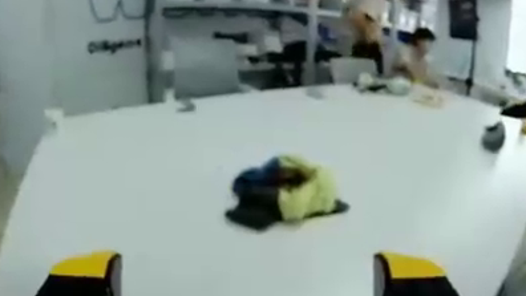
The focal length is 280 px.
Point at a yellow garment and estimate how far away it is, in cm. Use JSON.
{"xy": [315, 198], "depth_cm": 49.4}
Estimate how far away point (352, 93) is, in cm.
137.2
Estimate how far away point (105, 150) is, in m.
0.705
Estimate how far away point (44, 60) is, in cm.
198.1
